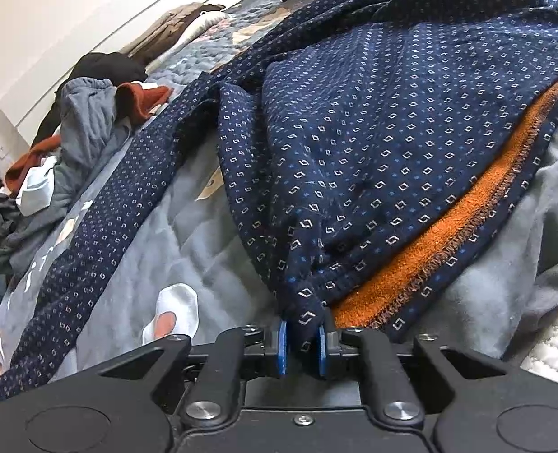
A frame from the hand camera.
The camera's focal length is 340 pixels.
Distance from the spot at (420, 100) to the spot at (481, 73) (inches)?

2.3

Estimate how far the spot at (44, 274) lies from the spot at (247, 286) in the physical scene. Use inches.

16.0

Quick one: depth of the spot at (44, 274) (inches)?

16.4

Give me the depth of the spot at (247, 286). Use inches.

7.7

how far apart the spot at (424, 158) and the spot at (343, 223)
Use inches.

2.4

